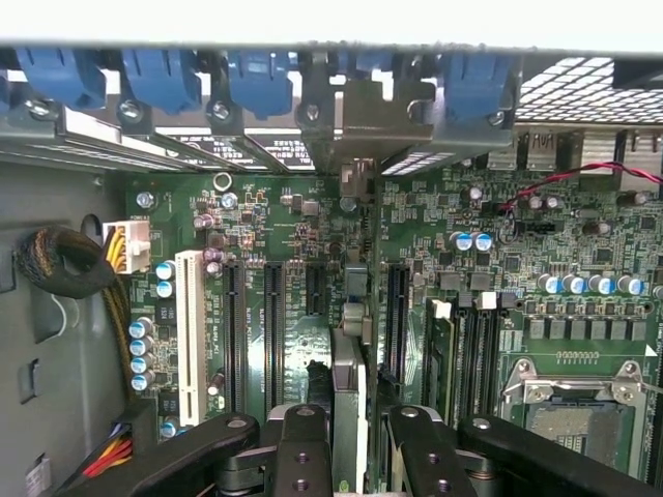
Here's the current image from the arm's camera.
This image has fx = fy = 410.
The empty processor socket at (575, 400) sits 209 mm from the camera.
Measured from the camera, the surface at (377, 120) is 91 mm away.
The estimated distance from the empty processor socket at (575, 400) to the surface at (583, 411) is 8 mm.
Between the surface at (103, 461) and the surface at (584, 314), the object deeper in the scene is the surface at (584, 314).
The camera is separated from the surface at (233, 258) by 203 mm.
The distance of the surface at (584, 314) from the surface at (377, 120) is about 177 mm.
The surface at (231, 268) appears at a camera distance of 202 mm.
The surface at (583, 411) is at a depth of 210 mm.
